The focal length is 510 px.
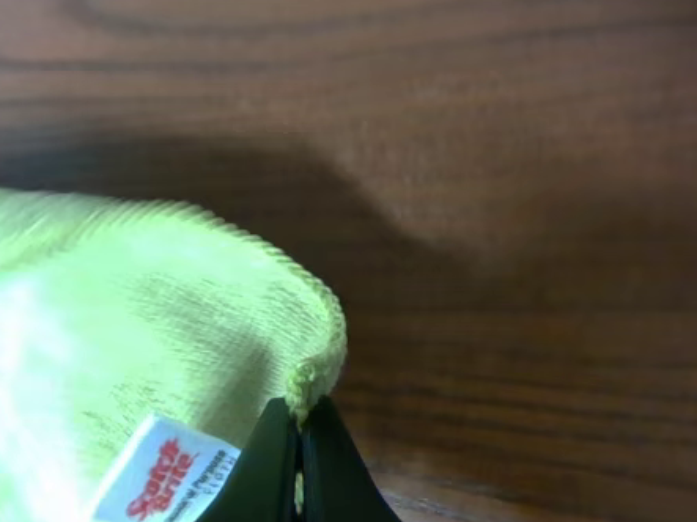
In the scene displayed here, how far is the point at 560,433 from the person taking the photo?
0.113 m

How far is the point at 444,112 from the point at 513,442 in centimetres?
8.0

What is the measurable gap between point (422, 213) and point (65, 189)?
0.396 ft

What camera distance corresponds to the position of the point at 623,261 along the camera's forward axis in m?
0.116

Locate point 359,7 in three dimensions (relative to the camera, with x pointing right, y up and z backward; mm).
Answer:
(3, 73, -145)

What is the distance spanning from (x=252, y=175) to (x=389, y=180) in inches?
1.58

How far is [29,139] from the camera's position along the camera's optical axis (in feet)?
0.571

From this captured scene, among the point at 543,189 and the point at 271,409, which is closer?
the point at 271,409

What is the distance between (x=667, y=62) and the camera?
121 millimetres

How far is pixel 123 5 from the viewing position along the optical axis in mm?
173

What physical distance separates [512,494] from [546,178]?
7.1 centimetres

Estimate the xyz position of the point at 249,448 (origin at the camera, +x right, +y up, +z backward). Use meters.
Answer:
(-0.014, -0.027, -0.072)

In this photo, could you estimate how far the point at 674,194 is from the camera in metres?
0.115

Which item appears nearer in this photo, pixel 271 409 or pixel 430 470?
pixel 271 409

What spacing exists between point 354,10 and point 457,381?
0.105 m

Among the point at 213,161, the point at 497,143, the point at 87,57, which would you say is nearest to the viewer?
the point at 497,143

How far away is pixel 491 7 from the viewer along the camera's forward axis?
13.4 cm

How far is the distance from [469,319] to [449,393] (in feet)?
0.058

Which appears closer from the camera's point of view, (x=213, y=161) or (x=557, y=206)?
(x=557, y=206)

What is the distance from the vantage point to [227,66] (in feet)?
0.507

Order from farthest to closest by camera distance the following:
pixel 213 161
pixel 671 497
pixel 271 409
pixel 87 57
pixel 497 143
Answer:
pixel 87 57, pixel 213 161, pixel 497 143, pixel 671 497, pixel 271 409

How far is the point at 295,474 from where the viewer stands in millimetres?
72

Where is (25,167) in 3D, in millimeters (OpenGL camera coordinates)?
(-116, 34, -172)
